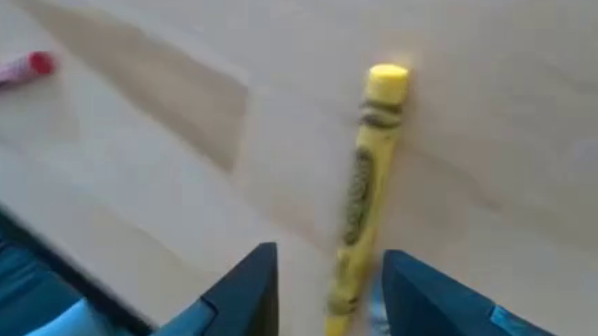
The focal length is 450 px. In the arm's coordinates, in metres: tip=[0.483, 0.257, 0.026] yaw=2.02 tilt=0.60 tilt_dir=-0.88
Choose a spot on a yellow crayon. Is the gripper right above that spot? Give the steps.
Yellow crayon: at (360, 198)
Spot straight below the gripper: (373, 232)
Error right in the image: about -0.004 m
Error up in the image: about 0.010 m
Image right, in the arm's axes = (cos(yaw), sin(yaw)) = (cos(2.02), sin(2.02)) = (-0.434, 0.901)
Image up, in the arm's axes = (-sin(yaw), cos(yaw)) = (-0.901, -0.434)
Move = error right * image right + error up * image up = -0.004 * (-0.434, 0.901) + 0.010 * (-0.901, -0.434) = (-0.007, -0.008) m
Goal = tip + move = (0.483, 0.257) + (-0.007, -0.008) = (0.476, 0.249) m
Length of the move = sqrt((-0.007)^2 + (-0.008)^2) = 0.011 m
Lined up (within 0.02 m)? 0.011 < 0.02, so yes
